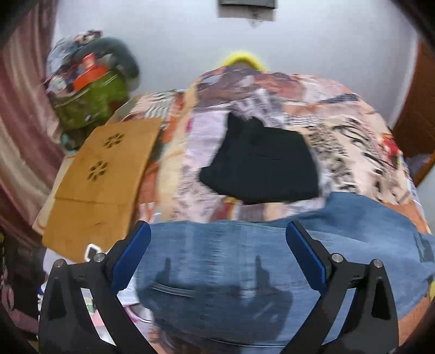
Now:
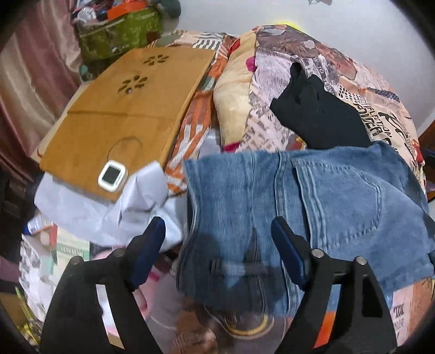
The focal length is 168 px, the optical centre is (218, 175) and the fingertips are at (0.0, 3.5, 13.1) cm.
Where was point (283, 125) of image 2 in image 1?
[213, 192]
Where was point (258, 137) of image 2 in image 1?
[181, 215]
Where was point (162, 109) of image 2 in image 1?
[120, 195]
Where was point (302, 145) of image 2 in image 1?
[234, 203]
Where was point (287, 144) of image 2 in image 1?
[213, 212]
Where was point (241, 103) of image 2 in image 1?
[171, 182]
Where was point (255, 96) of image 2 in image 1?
[187, 168]
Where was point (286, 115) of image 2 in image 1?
[214, 181]
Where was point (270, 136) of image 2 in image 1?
[192, 212]
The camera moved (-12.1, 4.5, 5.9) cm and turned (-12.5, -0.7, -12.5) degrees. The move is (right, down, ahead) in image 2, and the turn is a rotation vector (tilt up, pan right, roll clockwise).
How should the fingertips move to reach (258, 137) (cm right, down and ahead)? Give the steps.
Match in image 1: (181, 215)
Lens distortion: small
Corrected for the turn = (181, 215) rotated by (12.5, 0.7, 12.5) degrees = (180, 169)
Shift in x = 180 − 258 = -78 px
Pixels from centre = 180 − 218 = -38 px
Depth = (focal length × move right − pixels from centre × move ahead) ÷ shift = (168 × (-12.1) − (-38) × 5.9) ÷ (-78) = (-2032.8 − (-224.2)) ÷ (-78) = -1808.6 ÷ (-78) = 23.2 cm
Right of the camera ≈ 5.8 cm
Down from the camera ≈ -5.5 cm
From the fingertips = (right, down, depth) − fingertips = (5.8, -5.5, 23.2) − (0.0, 3.5, 13.1) = (5.8, -9.0, 10.1) cm
Is that point where the fingertips would close? no
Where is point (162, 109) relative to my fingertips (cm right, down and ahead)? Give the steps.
Match in image 1: (120, 195)
Lens distortion: too large to triangulate
Estimated depth ≈ 28.9 cm
Right of the camera ≈ -10.6 cm
Down from the camera ≈ -12.6 cm
From the fingertips = (right, down, depth) − fingertips = (-10.6, -12.6, 28.9) − (0.0, 3.5, 13.1) = (-10.6, -16.1, 15.8) cm
Is that point where the fingertips would close? no
